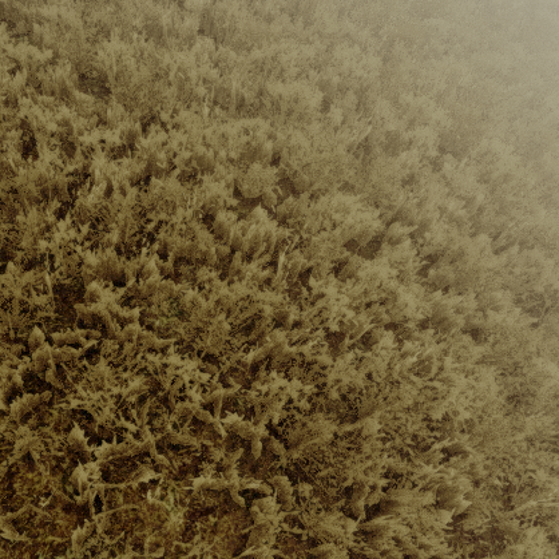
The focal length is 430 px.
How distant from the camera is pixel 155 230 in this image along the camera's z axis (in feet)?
14.1

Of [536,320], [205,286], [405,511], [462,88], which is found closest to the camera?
[405,511]

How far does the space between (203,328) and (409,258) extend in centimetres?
258

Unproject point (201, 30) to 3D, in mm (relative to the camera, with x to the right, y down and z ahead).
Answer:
(-1189, -3606, 6681)

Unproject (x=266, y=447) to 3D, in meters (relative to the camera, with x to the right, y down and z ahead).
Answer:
(-0.11, 1.41, 3.43)

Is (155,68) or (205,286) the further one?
(155,68)

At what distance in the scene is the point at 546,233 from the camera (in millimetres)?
6129

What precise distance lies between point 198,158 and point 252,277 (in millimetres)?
1558

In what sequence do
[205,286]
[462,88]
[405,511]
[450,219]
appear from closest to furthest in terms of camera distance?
[405,511], [205,286], [450,219], [462,88]

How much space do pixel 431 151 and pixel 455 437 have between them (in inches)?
159

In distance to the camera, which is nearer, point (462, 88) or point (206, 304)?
point (206, 304)

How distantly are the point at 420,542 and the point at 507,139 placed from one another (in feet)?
21.4

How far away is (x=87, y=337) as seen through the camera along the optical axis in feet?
11.2

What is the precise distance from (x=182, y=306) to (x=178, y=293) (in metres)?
0.14

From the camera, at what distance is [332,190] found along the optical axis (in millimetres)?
5147

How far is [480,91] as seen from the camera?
299 inches

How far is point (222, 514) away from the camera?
3022 millimetres

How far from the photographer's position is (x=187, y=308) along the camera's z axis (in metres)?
3.84

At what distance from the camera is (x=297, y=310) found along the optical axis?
4.03 m

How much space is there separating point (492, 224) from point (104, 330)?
204 inches

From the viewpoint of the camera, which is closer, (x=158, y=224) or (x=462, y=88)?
(x=158, y=224)

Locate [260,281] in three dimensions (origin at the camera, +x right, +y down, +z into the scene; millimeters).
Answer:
(-210, 42, 4290)

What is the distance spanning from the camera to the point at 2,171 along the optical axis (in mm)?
3881
